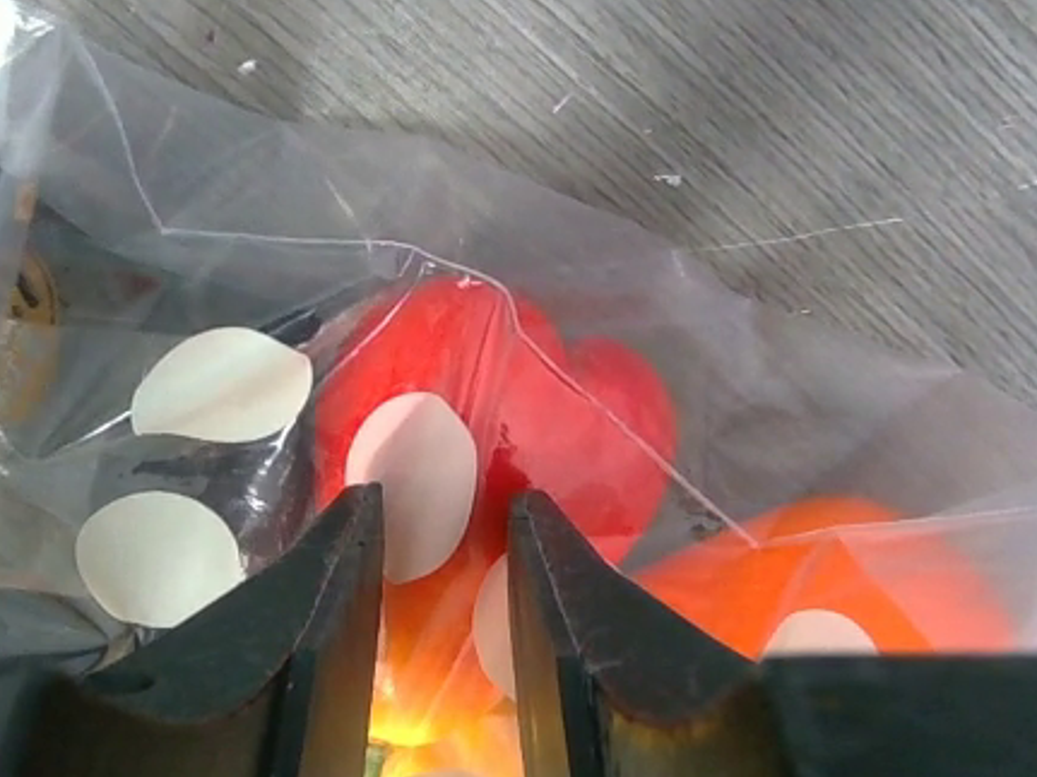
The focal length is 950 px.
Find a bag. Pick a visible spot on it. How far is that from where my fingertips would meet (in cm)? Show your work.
Where the fingertips would meet: pixel (442, 506), depth ≈ 14.9 cm
Bag: pixel (246, 256), depth ≈ 19.8 cm
Ahead = object depth - fingertip depth = 19.8 - 14.9 = 4.9 cm
Right of the fingertips ≈ -4.2 cm
Down from the fingertips ≈ -4.7 cm
Straight-line distance = √(ahead² + right² + down²) = √(4.9² + (-4.2)² + (-4.7)²) = 8.0 cm
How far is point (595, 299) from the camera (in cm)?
19.7
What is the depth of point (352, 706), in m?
0.106
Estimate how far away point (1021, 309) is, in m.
0.187
